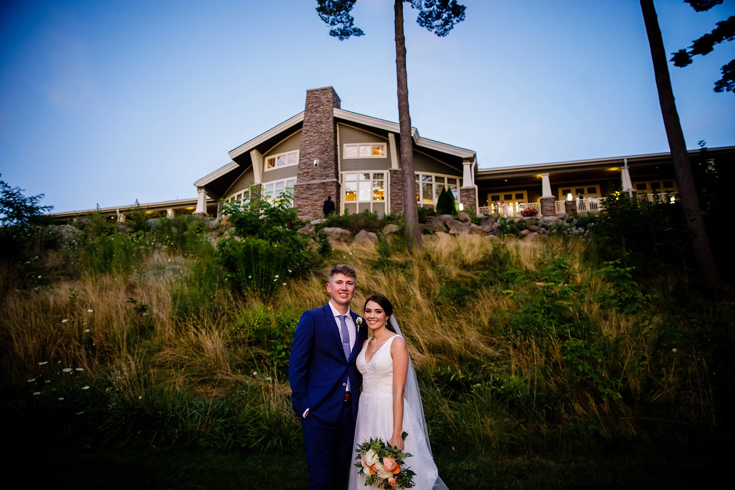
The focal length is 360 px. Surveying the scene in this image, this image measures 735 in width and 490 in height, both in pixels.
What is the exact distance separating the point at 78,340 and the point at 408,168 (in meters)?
8.20

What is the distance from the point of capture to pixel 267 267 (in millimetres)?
6934

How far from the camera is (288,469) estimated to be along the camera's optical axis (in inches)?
134

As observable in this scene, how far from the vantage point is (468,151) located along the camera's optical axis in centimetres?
1939

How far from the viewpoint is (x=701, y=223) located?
719cm

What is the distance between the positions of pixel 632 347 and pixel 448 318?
2.45 meters

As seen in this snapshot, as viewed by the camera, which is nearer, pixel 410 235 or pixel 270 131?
pixel 410 235

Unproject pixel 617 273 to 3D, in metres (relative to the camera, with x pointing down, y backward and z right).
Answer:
(0.44, -5.55, 3.88)

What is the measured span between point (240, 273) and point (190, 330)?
5.10ft

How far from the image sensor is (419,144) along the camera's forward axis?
66.1 feet

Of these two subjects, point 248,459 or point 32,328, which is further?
point 32,328

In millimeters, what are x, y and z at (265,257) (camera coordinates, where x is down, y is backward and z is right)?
(244, -7023, -1992)

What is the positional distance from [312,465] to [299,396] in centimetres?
48

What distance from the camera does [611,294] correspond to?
20.2ft

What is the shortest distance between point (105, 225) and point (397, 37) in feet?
35.1

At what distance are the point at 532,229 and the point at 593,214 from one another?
2034 mm

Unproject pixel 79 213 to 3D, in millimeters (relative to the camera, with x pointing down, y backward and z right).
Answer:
(-2235, -25672, -20610)

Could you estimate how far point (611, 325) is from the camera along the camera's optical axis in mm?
5141

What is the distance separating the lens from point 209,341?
17.1 feet

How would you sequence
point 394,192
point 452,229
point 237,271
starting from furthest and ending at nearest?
point 394,192 > point 452,229 > point 237,271

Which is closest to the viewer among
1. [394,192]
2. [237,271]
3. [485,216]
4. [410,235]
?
[237,271]

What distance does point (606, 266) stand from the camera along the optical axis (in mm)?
7488
